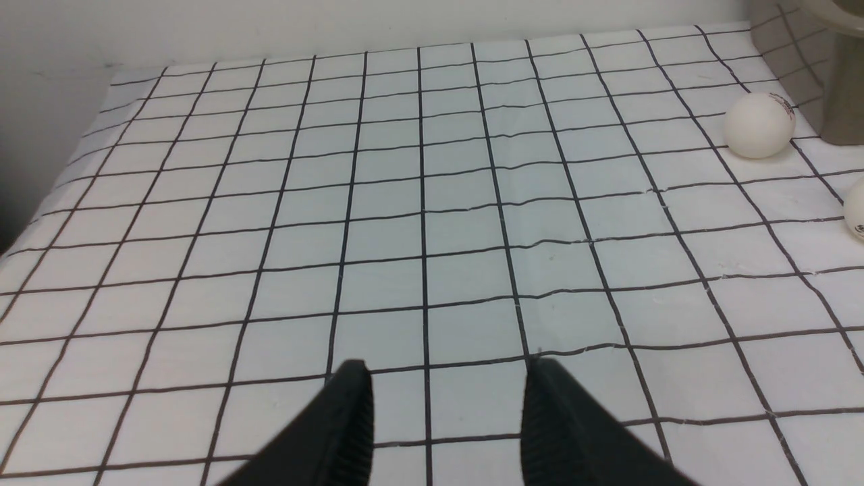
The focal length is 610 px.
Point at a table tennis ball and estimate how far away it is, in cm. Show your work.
Pixel: (760, 115)
Endpoints: (759, 92), (759, 158)
Span in the image = 158 - 92 = 66 px
Real span ≈ 3.9 cm
Distance from the camera = focal length × real span / span in the image = 610 × 3.9 / 66 = 36.0 cm
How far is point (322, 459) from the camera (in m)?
0.08
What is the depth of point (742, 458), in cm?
24.5
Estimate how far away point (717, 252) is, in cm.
33.1
